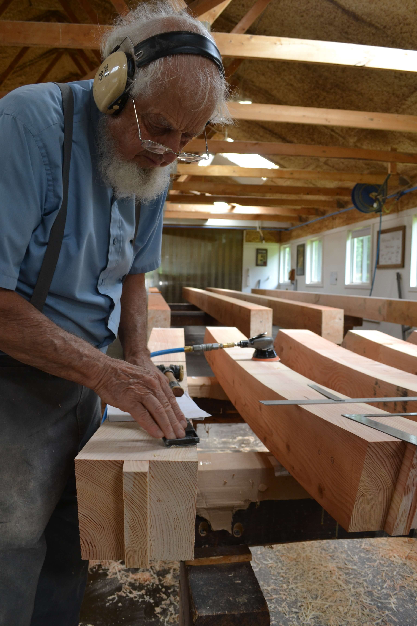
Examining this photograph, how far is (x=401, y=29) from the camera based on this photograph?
4555mm

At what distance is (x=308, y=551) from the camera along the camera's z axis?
206 cm

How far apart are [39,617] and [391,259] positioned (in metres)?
7.02

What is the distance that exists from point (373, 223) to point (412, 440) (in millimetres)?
7629

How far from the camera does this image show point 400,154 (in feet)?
18.4

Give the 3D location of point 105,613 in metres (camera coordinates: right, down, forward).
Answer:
(-0.42, 1.22, 1.67)

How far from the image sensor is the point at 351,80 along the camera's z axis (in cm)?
555

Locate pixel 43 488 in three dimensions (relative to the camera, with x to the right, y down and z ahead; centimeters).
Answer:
(-43, 45, 106)

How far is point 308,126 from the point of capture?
7.12 meters

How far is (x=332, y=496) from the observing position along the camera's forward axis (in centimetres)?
91

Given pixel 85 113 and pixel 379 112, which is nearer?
pixel 85 113

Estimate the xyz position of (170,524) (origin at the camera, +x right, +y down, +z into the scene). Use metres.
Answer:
(-0.07, 0.41, 0.81)

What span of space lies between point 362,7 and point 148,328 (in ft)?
14.5

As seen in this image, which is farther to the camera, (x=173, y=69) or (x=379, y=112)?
(x=379, y=112)

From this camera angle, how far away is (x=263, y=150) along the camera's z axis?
18.2 ft

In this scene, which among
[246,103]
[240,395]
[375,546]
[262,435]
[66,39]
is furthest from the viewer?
[246,103]

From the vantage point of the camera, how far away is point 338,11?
4.69 m

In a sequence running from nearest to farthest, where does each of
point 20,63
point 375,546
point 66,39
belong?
1. point 375,546
2. point 66,39
3. point 20,63

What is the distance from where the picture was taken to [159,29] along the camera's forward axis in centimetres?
108

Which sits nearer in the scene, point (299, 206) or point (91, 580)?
point (91, 580)

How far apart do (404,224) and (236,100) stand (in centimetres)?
343

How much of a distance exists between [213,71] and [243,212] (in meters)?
8.24

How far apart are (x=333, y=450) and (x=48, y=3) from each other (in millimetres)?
8084
